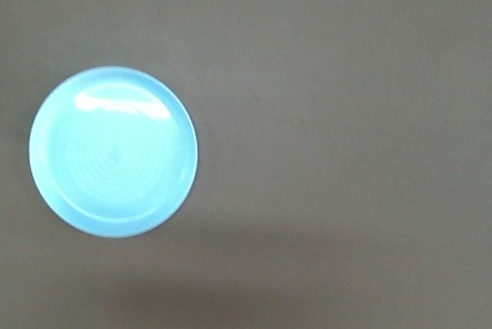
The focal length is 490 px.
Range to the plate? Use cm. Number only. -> 54.4
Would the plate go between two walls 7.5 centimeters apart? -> No.
